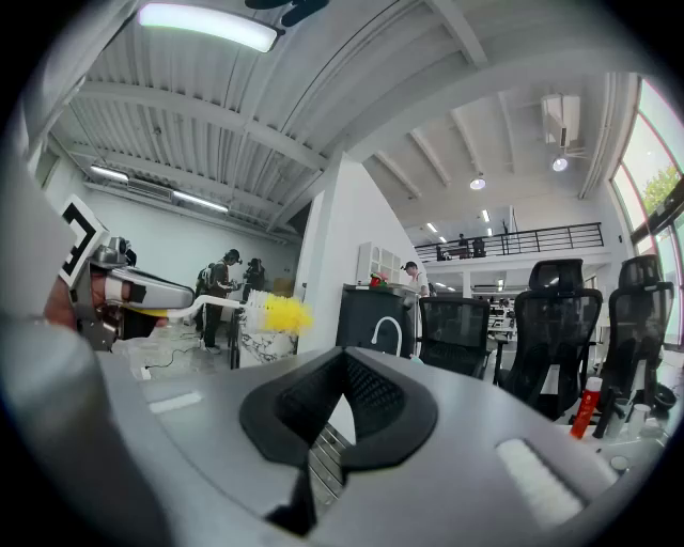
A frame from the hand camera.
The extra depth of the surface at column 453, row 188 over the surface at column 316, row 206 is 2.65 meters.
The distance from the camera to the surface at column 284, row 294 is 2.07 meters.
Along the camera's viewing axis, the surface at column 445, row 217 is 5.25 meters out.
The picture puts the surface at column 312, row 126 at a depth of 1.37 meters.
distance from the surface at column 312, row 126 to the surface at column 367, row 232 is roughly 1.83 meters
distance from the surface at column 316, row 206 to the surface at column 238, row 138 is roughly 1.42 meters
